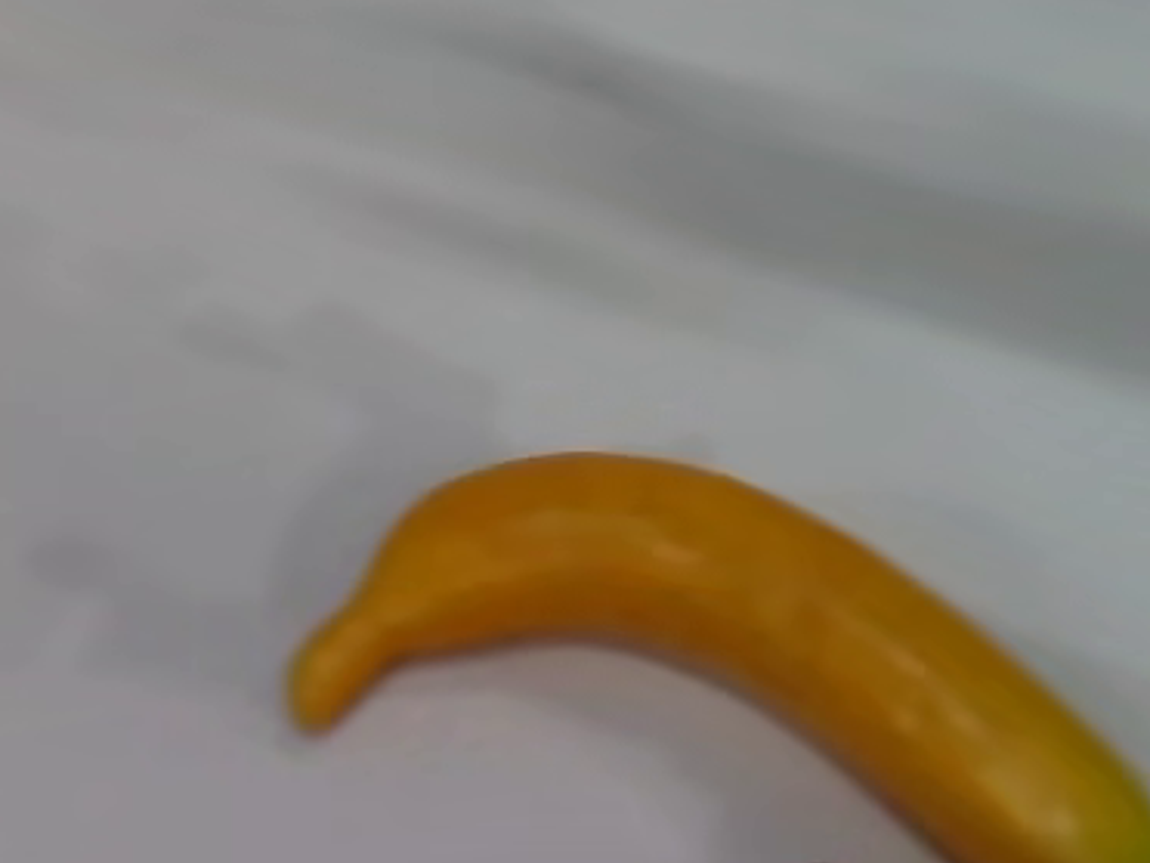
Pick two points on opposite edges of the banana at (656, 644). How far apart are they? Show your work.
Physical size ≈ 16.0 cm
Edge pixels: (371, 560), (1148, 790)
Size in pixels = sqrt((1148 - 371)^2 + (790 - 560)^2) = 810 px
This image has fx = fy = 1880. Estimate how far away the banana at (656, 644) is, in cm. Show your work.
Depth = focal length * physical size / size in pixels = 1880 * 16.0 / 810 = 37.1 cm
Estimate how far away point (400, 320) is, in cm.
47.0
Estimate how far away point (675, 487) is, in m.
0.400
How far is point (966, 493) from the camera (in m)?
0.440
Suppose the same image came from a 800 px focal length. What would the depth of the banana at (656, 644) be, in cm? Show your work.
Depth = focal length * physical size / size in pixels = 800 * 16.0 / 810 = 15.8 cm
